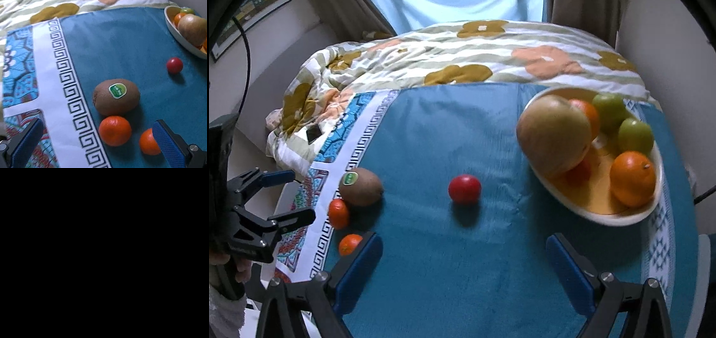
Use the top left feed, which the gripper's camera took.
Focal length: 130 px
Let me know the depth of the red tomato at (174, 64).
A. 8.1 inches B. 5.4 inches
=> A. 8.1 inches
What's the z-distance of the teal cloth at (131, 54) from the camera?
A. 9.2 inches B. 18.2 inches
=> A. 9.2 inches
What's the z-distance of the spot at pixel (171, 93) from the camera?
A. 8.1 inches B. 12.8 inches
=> A. 8.1 inches
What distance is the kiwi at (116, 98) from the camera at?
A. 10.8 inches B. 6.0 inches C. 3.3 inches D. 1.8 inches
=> B. 6.0 inches
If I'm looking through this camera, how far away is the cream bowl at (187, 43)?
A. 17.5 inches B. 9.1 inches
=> B. 9.1 inches
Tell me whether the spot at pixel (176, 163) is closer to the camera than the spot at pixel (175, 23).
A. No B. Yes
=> B. Yes
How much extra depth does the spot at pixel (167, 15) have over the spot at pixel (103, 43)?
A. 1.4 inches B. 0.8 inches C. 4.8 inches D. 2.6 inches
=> A. 1.4 inches
